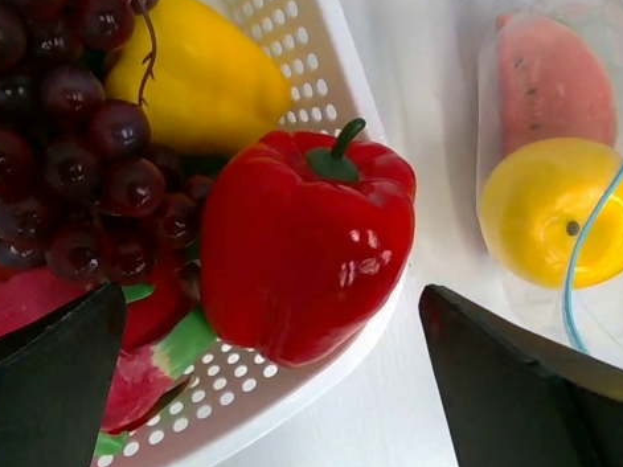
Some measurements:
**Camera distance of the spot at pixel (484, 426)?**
Roughly 10.7 cm.

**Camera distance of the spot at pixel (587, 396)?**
Roughly 7.5 cm.

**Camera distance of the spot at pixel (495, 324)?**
Roughly 11.2 cm.

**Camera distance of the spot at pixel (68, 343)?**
Roughly 10.4 cm.

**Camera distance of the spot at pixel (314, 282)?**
Roughly 16.9 cm.

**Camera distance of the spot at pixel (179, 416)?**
Roughly 22.7 cm.

